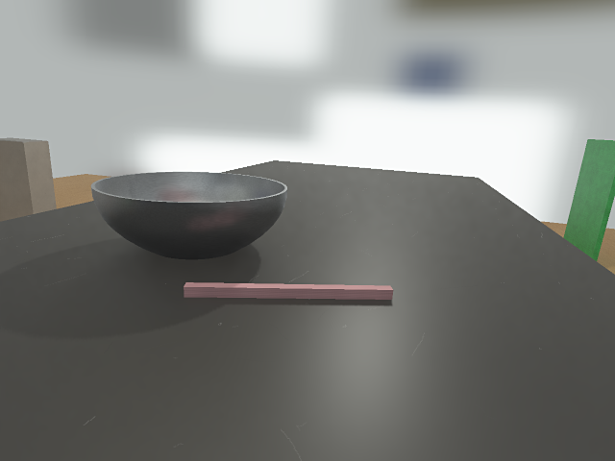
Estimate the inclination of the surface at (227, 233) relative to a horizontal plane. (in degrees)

Around 59°.

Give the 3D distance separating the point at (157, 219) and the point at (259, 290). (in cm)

Around 10 cm.

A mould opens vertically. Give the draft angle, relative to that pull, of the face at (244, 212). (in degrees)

Around 9°.

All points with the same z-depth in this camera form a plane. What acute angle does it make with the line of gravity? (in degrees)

Around 16°.

